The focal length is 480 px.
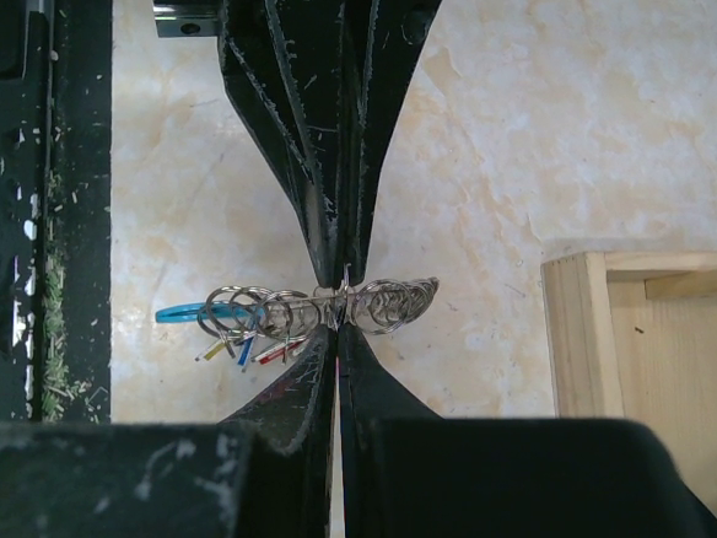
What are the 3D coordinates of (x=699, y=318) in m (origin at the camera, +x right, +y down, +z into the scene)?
(0.288, 0.042, 0.405)

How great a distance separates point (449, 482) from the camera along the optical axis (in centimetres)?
3.2

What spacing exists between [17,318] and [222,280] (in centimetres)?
12.0

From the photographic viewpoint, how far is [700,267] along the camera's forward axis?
35.2 centimetres

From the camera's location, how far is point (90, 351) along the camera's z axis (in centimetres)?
29.8

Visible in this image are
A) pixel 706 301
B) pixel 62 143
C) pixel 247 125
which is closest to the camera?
pixel 247 125

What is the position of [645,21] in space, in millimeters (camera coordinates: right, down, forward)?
(272, -235, 454)

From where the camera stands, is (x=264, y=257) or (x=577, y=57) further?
(x=577, y=57)

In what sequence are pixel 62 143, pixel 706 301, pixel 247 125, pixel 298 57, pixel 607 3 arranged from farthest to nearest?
pixel 607 3, pixel 706 301, pixel 62 143, pixel 247 125, pixel 298 57

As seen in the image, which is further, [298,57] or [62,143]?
[62,143]

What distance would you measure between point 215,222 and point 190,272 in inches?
1.43

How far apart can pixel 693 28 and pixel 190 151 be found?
490 mm

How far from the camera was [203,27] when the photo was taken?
150mm

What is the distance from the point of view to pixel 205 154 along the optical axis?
1.066 feet

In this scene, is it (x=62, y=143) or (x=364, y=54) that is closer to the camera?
(x=364, y=54)

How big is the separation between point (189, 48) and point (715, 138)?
471mm

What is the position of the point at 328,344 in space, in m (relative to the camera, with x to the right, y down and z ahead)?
(-0.008, 0.019, 0.124)

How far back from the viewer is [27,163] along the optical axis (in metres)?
0.293

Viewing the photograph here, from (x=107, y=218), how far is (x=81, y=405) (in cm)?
11.9

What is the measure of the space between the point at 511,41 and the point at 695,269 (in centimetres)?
23.4

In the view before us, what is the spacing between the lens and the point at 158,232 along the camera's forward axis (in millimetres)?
309

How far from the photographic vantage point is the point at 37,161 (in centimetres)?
29.5

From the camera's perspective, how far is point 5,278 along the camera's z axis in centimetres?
28.0
